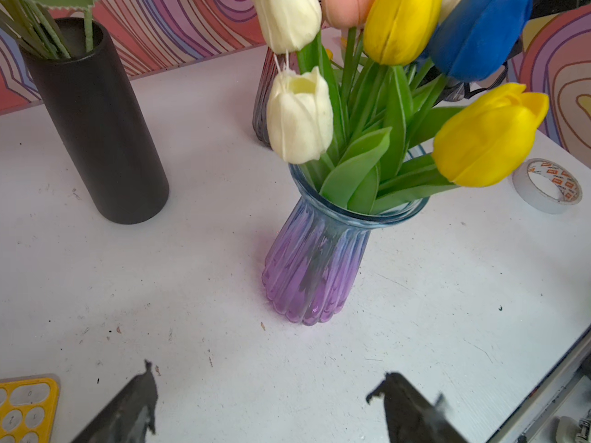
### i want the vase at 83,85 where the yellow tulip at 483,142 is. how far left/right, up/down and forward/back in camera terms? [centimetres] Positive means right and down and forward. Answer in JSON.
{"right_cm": 24.8, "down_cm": 7.8, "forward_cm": -13.4}

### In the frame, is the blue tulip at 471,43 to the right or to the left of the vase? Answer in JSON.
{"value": "right"}

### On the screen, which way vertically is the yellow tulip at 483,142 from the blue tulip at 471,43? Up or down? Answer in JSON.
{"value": "down"}

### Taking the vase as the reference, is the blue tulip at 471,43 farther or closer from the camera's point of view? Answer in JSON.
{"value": "closer"}

